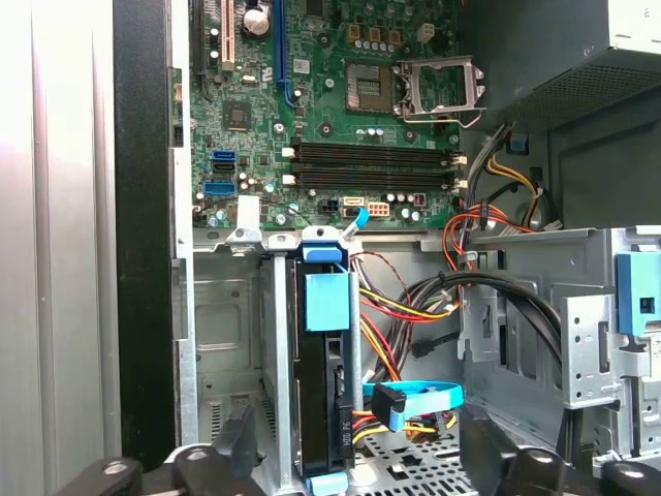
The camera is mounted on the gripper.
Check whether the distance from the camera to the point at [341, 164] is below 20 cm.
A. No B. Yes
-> A. No
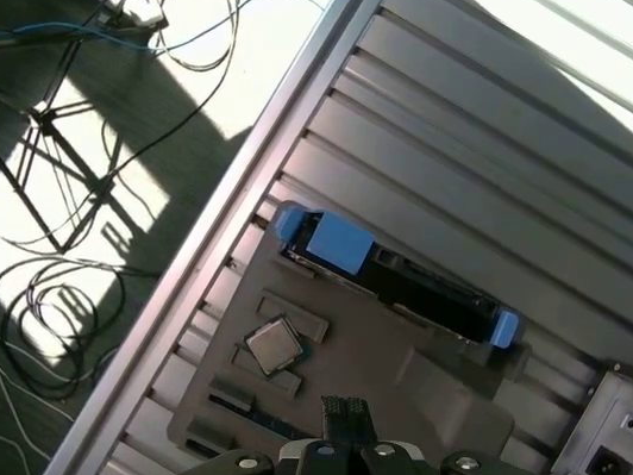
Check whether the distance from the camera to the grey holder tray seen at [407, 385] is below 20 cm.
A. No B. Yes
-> A. No
